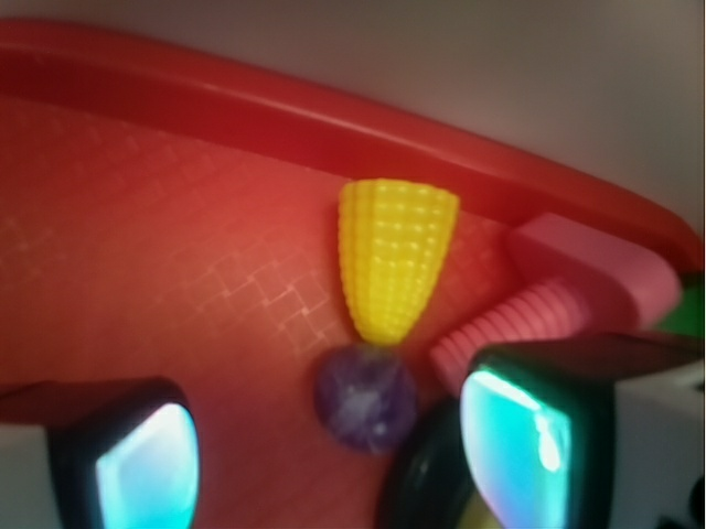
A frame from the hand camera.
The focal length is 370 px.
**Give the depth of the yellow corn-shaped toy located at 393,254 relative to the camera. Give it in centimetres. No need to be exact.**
Around 9 cm.

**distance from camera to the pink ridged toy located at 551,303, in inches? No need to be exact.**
Around 4 in.

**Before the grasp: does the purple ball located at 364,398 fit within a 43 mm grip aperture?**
Yes.

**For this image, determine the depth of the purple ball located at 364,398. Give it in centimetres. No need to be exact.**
Close to 8 cm.

